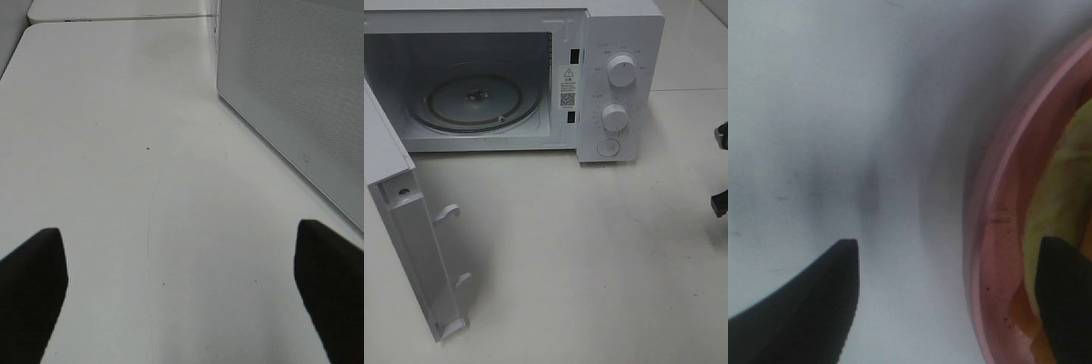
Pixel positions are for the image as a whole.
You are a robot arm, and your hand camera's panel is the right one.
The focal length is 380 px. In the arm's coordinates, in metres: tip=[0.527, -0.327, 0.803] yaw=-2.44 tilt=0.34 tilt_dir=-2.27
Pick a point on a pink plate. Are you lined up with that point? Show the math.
Pink plate: pixel (998, 220)
Spot straight below the gripper: (912, 210)
Gap right in the picture ≈ 0.035 m
Gap up in the picture ≈ -0.005 m
Picture right, in the arm's axes = (cos(yaw), sin(yaw)) = (cos(-2.44), sin(-2.44)) = (-0.764, -0.645)
Picture up, in the arm's axes = (-sin(yaw), cos(yaw)) = (0.645, -0.764)
Move = gap right · picture right + gap up · picture up = 0.035 · (-0.764, -0.645) + (-0.005) · (0.645, -0.764) = (-0.030, -0.019) m
Goal = tip + move = (0.527, -0.327) + (-0.030, -0.019) = (0.497, -0.346) m
Distance to move = √((-0.030)² + (-0.019)²) = 0.036 m
Lined up (within 0.02 m)? 0.036 ≥ 0.02, so no
